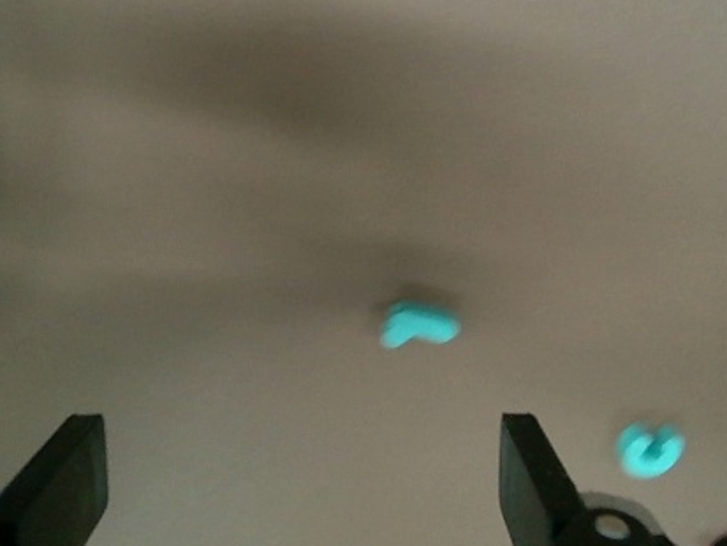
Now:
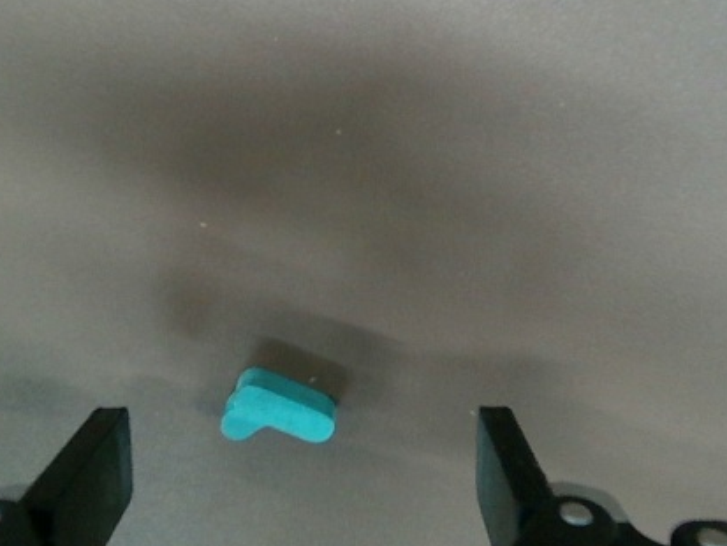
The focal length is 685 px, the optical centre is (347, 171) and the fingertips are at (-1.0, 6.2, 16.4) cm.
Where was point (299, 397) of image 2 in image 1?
[433, 313]
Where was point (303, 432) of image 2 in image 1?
[439, 336]
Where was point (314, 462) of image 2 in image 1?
[445, 356]
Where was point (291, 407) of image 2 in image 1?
[428, 321]
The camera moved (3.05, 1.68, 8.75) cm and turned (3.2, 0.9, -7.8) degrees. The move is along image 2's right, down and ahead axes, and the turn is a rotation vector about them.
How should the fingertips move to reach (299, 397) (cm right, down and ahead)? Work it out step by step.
Match in image 1: (433, 313)
Lens distortion: small
Without the rotation = (433, 313) rotated by (-3.2, -0.9, 7.8) degrees = (400, 363)
Shift in x = 400 - 299 = 101 px
Pixels from centre = 400 - 347 = 53 px
Depth = (focal length * move right - pixels from centre * move ahead) / shift = (685 * 3.05 - 53 * 8.75) / 101 = (2089.25 - 463.75) / 101 = 1625.5 / 101 = 16.1 cm
Right of the camera = (x - centre x) * depth / focal length = (299 - 347) * 16.1 / 685 = -1.1 cm
Down from the camera = (y - centre y) * depth / focal length = (397 - 171) * 16.1 / 685 = 5.3 cm
From the fingertips = (right, down, depth) - fingertips = (-1.1, 5.3, 16.1) - (-1.0, 6.2, 16.4) = (-0.1, -0.9, -0.3) cm
Would the fingertips close on that exact spot? yes
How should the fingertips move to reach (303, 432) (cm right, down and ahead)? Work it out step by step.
Match in image 1: (439, 336)
Lens distortion: small
Without the rotation = (439, 336) rotated by (-3.2, -0.9, 7.8) degrees = (403, 387)
Shift in x = 403 - 303 = 100 px
Pixels from centre = 403 - 347 = 56 px
Depth = (focal length * move right - pixels from centre * move ahead) / shift = (685 * 3.05 - 56 * 8.75) / 100 = (2089.25 - 490) / 100 = 1599.25 / 100 = 16.0 cm
Right of the camera = (x - centre x) * depth / focal length = (303 - 347) * 16.0 / 685 = -1.0 cm
Down from the camera = (y - centre y) * depth / focal length = (432 - 171) * 16.0 / 685 = 6.1 cm
From the fingertips = (right, down, depth) - fingertips = (-1.0, 6.1, 16.0) - (-1.0, 6.2, 16.4) = (0.0, -0.1, -0.4) cm
Would the fingertips close on that exact spot? yes
